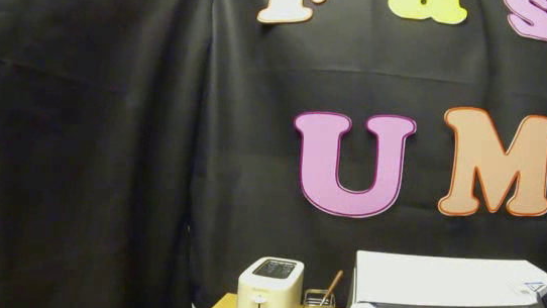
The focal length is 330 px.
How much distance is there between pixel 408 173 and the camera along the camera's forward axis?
749mm

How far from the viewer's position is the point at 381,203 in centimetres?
76.5

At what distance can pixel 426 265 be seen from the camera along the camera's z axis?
1.636 feet

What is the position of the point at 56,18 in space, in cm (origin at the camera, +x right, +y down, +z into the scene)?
(-38.7, -29.4, 43.8)

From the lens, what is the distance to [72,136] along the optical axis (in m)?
0.514

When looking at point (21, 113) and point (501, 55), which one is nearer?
point (21, 113)

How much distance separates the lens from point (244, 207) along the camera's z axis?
2.870 feet

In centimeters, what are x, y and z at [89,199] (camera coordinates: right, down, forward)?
(-36.1, 9.1, 55.3)

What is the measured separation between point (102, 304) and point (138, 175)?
0.344m

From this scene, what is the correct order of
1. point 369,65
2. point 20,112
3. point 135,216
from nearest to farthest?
point 20,112, point 135,216, point 369,65

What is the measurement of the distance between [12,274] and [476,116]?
41.75 inches

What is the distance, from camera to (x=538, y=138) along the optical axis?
0.639 metres

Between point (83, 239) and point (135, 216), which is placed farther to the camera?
point (135, 216)

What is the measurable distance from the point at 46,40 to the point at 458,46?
93.5 centimetres

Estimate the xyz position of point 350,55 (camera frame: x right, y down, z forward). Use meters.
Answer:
(0.203, -0.303, 0.808)

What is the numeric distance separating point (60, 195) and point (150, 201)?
0.282 metres

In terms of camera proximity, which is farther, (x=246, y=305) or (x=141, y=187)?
(x=141, y=187)

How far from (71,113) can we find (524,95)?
1054 millimetres

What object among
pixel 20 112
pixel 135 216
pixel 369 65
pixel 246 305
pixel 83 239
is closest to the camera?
pixel 20 112

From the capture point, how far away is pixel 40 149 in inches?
17.72

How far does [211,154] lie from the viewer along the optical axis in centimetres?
88.8

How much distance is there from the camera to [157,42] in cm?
70.7

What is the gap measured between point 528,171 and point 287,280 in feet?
2.252
